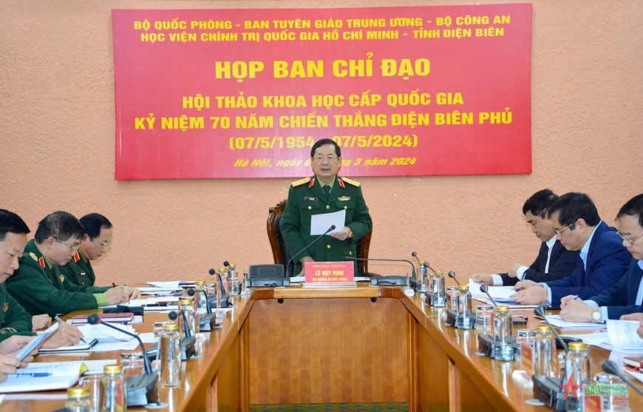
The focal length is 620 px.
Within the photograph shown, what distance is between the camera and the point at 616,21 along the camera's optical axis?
4527mm

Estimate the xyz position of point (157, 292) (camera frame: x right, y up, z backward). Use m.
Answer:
(-0.86, -0.46, -3.27)

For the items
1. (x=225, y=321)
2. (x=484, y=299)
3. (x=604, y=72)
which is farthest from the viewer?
(x=604, y=72)

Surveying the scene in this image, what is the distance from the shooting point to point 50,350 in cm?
183

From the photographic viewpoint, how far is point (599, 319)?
6.97 ft

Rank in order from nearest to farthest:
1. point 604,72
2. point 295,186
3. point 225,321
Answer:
point 225,321 < point 295,186 < point 604,72

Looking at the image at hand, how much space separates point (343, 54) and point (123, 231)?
2037mm

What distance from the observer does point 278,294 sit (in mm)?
3092

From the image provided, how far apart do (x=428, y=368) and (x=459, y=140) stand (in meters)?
2.23

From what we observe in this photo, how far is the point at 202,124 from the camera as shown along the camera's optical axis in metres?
4.43

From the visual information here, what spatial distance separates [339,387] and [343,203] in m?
1.13

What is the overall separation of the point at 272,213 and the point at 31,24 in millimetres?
2304

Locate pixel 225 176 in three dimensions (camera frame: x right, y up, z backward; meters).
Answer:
(-0.69, 0.21, -4.44)

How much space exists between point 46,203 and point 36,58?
105cm

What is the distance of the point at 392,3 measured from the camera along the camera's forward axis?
4457 millimetres

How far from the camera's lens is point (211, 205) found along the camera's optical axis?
451cm

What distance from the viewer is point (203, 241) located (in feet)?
14.9

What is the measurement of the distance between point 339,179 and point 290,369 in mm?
1250

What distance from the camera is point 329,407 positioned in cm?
321

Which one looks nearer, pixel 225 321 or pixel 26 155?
pixel 225 321

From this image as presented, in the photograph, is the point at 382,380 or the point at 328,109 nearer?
the point at 382,380

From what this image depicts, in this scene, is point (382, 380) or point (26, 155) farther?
point (26, 155)

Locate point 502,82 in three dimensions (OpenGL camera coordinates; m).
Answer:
(1.30, 0.89, -4.45)
